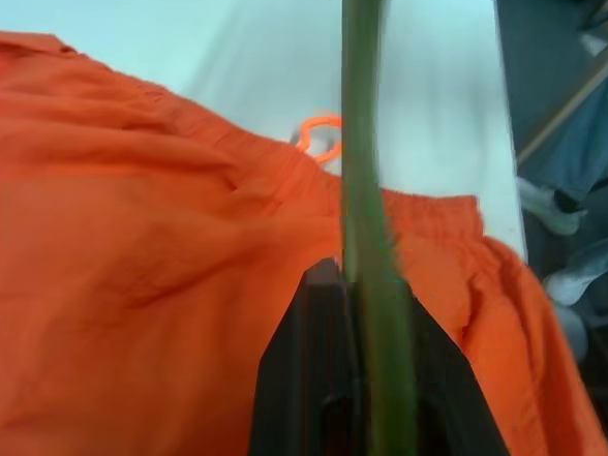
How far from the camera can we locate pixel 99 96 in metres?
0.194

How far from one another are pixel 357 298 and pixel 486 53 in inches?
15.58

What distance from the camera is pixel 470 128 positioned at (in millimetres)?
310

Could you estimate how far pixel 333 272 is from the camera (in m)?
0.078

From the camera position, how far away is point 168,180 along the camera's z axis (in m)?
0.183

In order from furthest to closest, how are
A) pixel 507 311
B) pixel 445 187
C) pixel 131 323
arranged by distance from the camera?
pixel 445 187 > pixel 507 311 > pixel 131 323

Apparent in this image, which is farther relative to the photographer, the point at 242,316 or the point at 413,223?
the point at 413,223

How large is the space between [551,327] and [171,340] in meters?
0.178

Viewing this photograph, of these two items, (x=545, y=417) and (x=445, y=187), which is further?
(x=445, y=187)

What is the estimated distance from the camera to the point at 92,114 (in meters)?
0.181

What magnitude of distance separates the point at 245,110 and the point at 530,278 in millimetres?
190

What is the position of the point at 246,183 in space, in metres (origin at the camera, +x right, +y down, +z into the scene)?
(-0.027, -0.021, 0.196)

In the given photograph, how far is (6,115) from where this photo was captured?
168 mm

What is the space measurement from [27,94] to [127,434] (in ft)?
0.490

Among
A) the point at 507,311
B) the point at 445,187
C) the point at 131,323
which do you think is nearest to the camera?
the point at 131,323

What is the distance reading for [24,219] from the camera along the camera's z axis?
0.467ft

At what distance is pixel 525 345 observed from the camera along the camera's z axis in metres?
0.192

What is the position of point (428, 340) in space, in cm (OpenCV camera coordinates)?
(2.1, 1.9, 6.8)

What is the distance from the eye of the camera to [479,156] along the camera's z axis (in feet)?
0.968

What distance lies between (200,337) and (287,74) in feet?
0.652

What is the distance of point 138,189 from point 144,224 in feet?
0.074

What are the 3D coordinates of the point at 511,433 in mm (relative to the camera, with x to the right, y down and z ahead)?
(90, 90, 172)

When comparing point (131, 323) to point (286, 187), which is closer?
point (131, 323)
